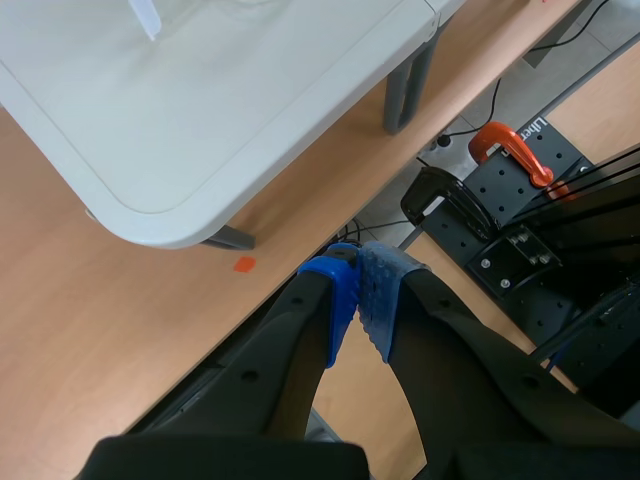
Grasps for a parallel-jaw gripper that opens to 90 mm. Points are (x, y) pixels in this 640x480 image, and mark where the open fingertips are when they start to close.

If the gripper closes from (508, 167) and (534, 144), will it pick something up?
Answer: Yes

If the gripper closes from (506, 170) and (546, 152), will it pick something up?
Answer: Yes

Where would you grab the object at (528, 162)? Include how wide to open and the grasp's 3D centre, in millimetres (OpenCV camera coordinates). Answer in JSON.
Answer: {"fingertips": [[508, 164], [531, 144]], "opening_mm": 35, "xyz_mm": [227, -108, 450]}

